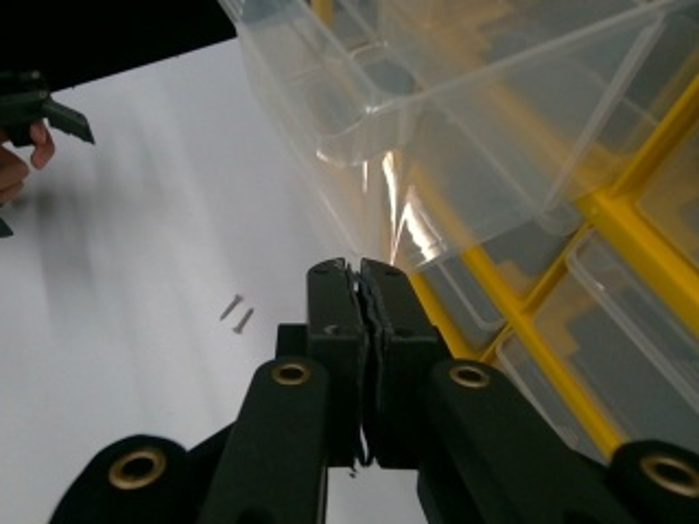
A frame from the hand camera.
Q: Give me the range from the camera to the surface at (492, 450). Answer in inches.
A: 2 inches
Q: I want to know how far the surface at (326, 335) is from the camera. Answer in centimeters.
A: 8 centimeters
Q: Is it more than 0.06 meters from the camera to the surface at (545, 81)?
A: Yes
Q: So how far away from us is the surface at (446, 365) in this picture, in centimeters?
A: 7 centimeters
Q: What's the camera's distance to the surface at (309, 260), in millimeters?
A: 413 millimeters
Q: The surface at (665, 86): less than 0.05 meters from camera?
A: No
